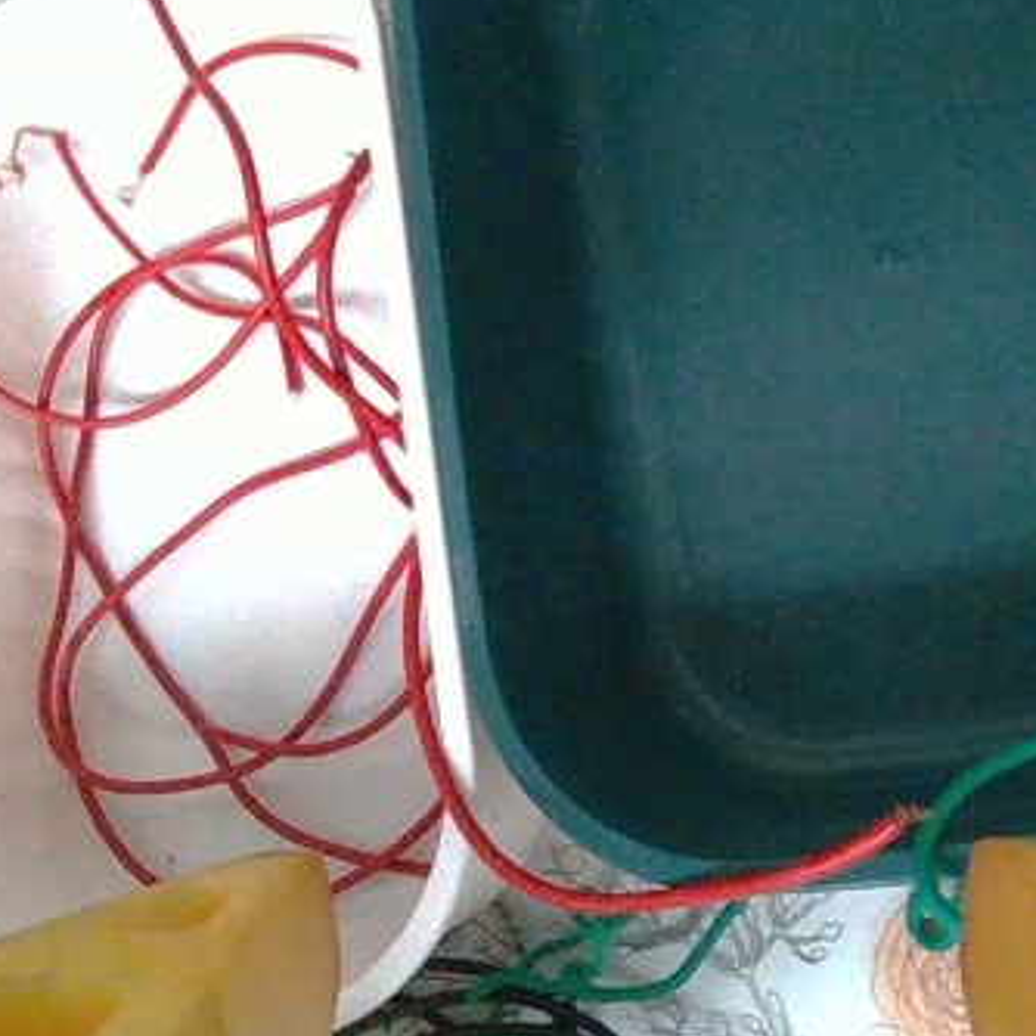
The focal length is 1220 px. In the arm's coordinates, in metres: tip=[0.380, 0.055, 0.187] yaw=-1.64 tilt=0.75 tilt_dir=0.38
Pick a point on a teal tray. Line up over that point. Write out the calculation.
Teal tray: pixel (469, 324)
Spot straight below the gripper: (892, 812)
Error right in the picture: about -0.081 m
Error up in the picture: about 0.092 m
Picture right, in the arm's axes = (cos(yaw), sin(yaw)) = (cos(-1.64), sin(-1.64)) = (-0.069, -0.998)
Picture up, in the arm's axes = (-sin(yaw), cos(yaw)) = (0.998, -0.069)
Move = error right * picture right + error up * picture up = -0.081 * (-0.069, -0.998) + 0.092 * (0.998, -0.069) = (0.097, 0.074) m
New position = tip + move = (0.380, 0.055) + (0.097, 0.074) = (0.477, 0.129) m
Length of the move = sqrt(0.097^2 + 0.074^2) = 0.122 m
Lined up before moving (within 0.02 m)? 0.122 >= 0.02, so no
